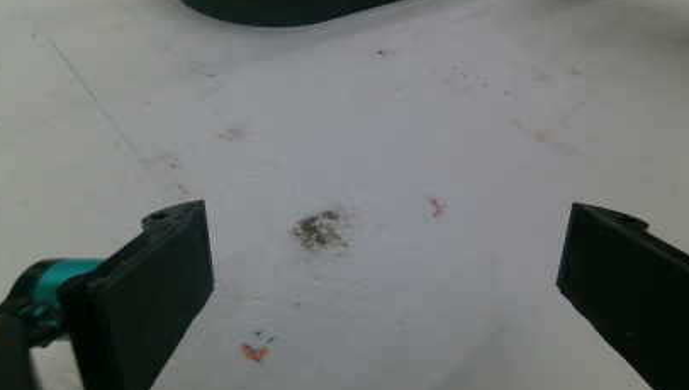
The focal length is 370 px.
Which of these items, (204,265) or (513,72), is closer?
(204,265)

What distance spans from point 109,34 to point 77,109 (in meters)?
0.08

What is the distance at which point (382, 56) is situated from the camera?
25.7cm

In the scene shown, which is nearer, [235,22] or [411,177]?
[411,177]

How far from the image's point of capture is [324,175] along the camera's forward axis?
0.583 feet

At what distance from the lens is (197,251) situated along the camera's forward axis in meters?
0.09

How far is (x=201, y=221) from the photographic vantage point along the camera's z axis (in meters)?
0.09

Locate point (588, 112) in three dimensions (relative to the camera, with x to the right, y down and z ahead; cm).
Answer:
(16.0, -5.4, 23.8)

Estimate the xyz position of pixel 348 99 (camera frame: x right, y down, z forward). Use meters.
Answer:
(0.003, -0.057, 0.220)

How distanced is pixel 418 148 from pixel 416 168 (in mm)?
16

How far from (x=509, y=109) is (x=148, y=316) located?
0.23m

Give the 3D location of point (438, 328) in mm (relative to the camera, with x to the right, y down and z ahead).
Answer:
(34, 49, 133)

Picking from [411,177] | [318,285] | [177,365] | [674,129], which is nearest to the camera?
[177,365]

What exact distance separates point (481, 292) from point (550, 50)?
0.24 metres

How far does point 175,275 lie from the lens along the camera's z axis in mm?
78

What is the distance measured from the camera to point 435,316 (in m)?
0.14

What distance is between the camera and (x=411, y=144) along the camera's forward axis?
0.652 ft

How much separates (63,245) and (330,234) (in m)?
0.10

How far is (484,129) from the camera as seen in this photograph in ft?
0.70

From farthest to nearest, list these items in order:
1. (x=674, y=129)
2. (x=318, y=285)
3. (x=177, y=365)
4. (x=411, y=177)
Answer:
1. (x=674, y=129)
2. (x=411, y=177)
3. (x=318, y=285)
4. (x=177, y=365)

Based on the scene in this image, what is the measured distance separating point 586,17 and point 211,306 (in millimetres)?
411

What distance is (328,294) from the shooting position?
13.8 cm

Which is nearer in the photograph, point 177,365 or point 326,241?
point 177,365
